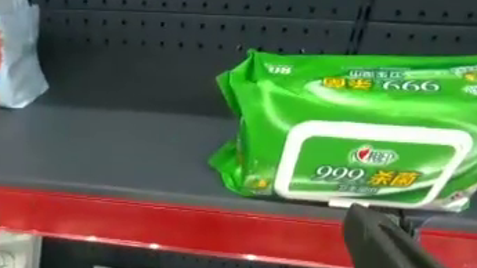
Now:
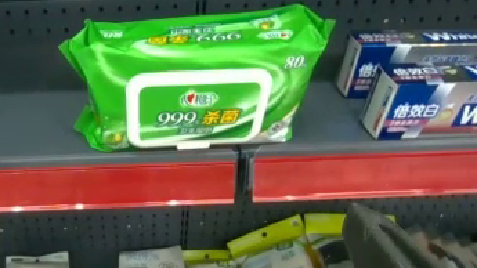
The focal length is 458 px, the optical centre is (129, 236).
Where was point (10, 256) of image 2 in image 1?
[98, 265]
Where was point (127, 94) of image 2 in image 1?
[288, 141]
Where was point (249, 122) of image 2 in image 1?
[426, 188]
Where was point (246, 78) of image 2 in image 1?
[440, 139]
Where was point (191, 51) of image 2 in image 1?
[377, 102]
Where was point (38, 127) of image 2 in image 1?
[167, 155]
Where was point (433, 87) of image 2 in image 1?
out of view
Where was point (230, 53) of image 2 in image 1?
[426, 108]
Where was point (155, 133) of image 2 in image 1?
[308, 186]
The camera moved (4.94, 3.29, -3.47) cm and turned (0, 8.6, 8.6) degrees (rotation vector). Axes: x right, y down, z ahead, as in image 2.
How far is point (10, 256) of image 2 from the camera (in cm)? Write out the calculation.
In image 1: (98, 265)
Lens distortion: small
Without the rotation = (98, 265) rotated by (0, -8.6, -8.6) degrees = (33, 275)
Shift in x = 33 - 10 = 23 px
Pixels from centre = 33 - 129 = -96 px
Depth = (focal length * move right - pixels from centre * move ahead) / shift = (458 * 4.94 - (-96) * (-3.47)) / 23 = (2262.52 - 333.12) / 23 = 1929.4 / 23 = 83.9 cm
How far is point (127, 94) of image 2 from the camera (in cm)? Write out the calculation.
In image 1: (288, 141)
Lens distortion: small
Without the rotation = (288, 141) rotated by (0, -8.6, -8.6) degrees = (199, 128)
Shift in x = 199 - 127 = 72 px
Pixels from centre = 199 - 129 = 70 px
Depth = (focal length * move right - pixels from centre * move ahead) / shift = (458 * 4.94 - 70 * (-3.47)) / 72 = (2262.52 - (-242.9)) / 72 = 2505.42 / 72 = 34.8 cm
